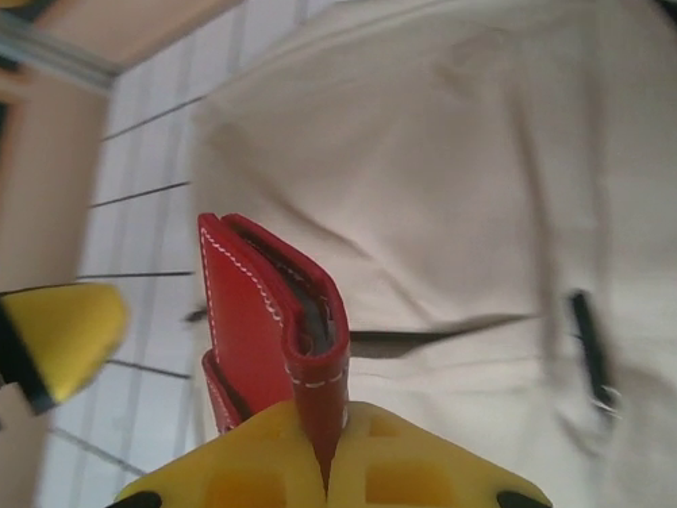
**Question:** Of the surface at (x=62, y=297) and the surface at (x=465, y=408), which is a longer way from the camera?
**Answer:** surface at (x=465, y=408)

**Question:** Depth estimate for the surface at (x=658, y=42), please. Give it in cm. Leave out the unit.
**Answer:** 25.0

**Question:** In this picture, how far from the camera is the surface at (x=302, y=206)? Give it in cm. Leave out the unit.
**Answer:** 34.3

